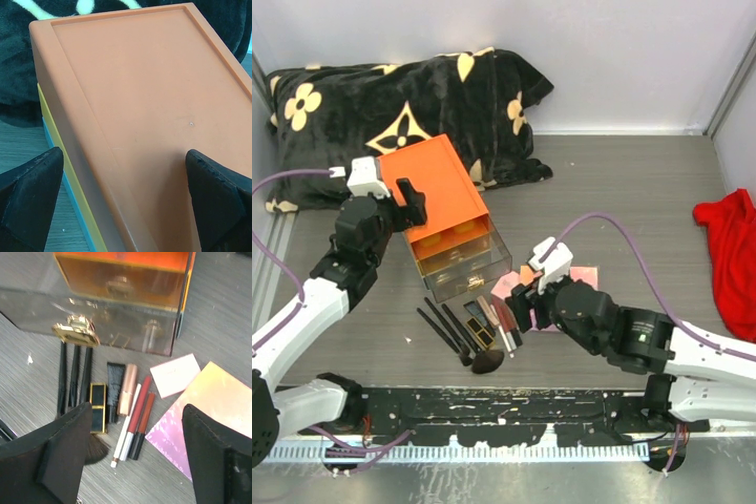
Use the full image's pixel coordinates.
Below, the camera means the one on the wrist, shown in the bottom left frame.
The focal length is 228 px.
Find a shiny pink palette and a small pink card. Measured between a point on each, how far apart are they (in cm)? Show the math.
Shiny pink palette: pixel (240, 409), depth ≈ 30.7 cm
Small pink card: pixel (176, 374), depth ≈ 35.1 cm
Offset across the image ≈ 9.4 cm
Depth offset = 35.1 - 30.7 = 4.4 cm
Straight-line distance = sqrt(offset across the image^2 + depth offset^2) = sqrt(9.4^2 + 4.4^2) = 10.4 cm
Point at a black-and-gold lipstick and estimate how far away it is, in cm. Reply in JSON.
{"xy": [98, 404], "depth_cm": 33.2}
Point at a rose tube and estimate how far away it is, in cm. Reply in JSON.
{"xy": [128, 389], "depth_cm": 34.0}
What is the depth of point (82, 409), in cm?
13.1
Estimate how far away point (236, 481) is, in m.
0.067
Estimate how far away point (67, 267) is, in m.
0.278
